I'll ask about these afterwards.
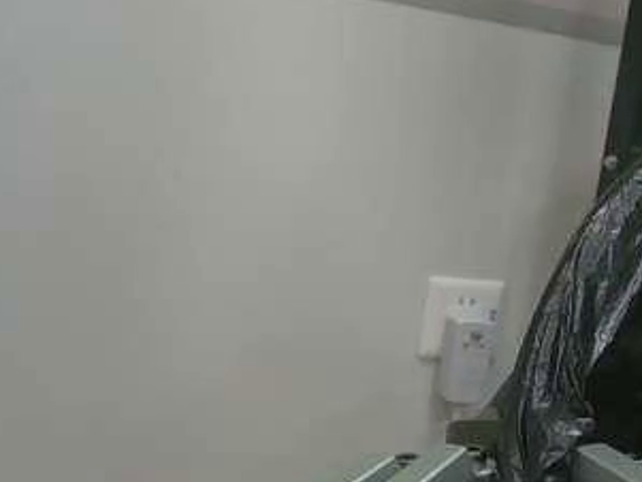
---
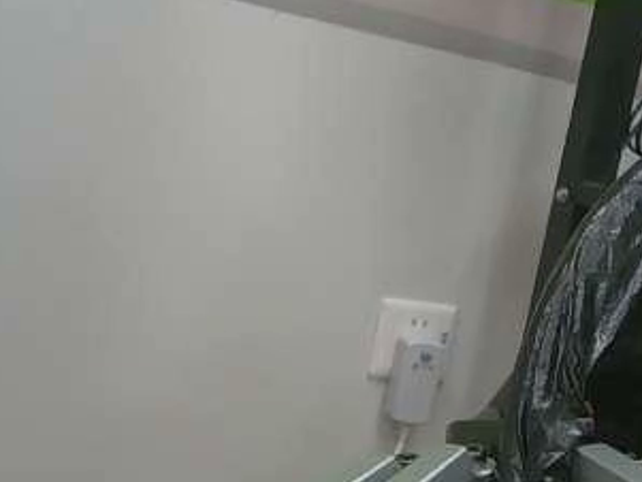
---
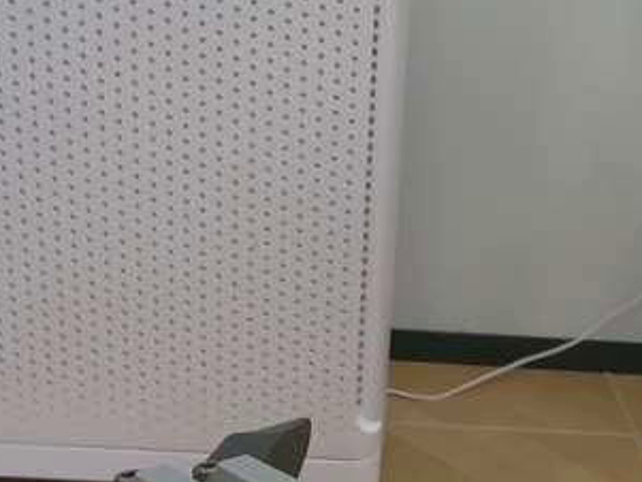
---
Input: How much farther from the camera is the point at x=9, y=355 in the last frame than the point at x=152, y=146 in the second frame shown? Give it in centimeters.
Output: 21.0cm
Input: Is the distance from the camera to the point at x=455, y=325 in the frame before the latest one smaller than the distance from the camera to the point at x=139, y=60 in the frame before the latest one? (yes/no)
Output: No
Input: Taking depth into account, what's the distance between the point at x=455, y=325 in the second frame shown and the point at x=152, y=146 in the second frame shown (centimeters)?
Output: About 35.4cm
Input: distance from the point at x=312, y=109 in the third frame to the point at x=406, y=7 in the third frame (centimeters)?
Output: About 14.1cm
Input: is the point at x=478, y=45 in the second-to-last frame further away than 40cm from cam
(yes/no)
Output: Yes
